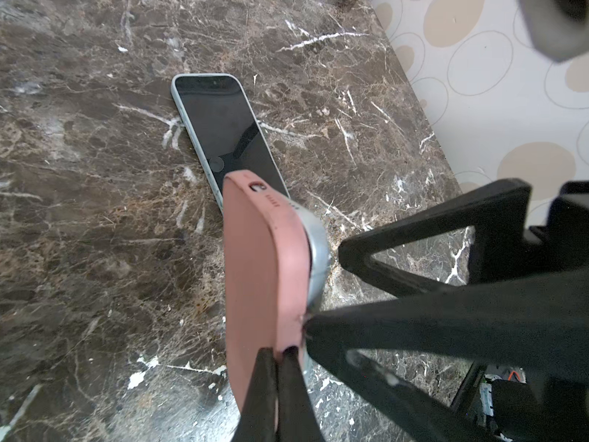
How far does the surface at (494, 129) lie from the point of view of this shot? Reply in plain English.
The depth of the surface at (494, 129) is 53.3 centimeters.
Which has the larger distance to the camera, the surface at (219, 100) or the surface at (104, 171)? Reply in plain English.
Of the surface at (219, 100) and the surface at (104, 171), the more distant from the viewpoint is the surface at (219, 100).
Can you measure the surface at (494, 129) to the surface at (143, 32)? Reply in plain English.
In the real scene, the surface at (494, 129) and the surface at (143, 32) are separated by 62.7 centimeters, point to point.
